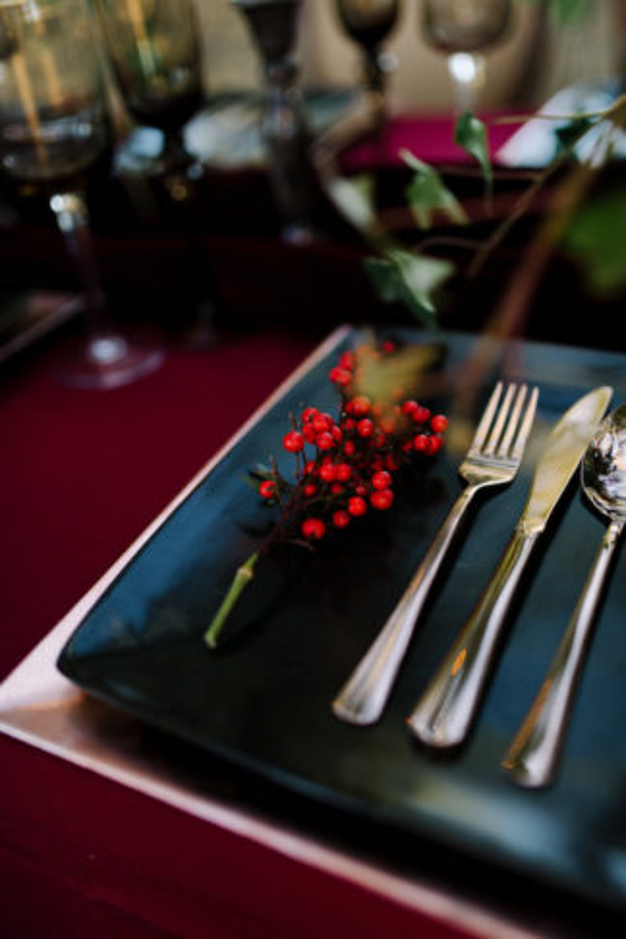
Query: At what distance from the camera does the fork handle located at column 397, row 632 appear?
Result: 50.1 cm
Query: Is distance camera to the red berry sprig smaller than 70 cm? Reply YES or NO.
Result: YES
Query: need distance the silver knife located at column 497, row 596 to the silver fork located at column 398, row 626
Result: 4.3 cm
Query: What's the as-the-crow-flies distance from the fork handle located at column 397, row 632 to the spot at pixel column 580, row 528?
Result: 10.1 cm
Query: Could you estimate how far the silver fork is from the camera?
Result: 50.3 cm
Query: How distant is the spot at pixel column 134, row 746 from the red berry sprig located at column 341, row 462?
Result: 15.4 cm
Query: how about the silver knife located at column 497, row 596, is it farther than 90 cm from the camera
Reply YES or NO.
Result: NO
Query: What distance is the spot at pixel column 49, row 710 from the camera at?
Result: 51.4 cm
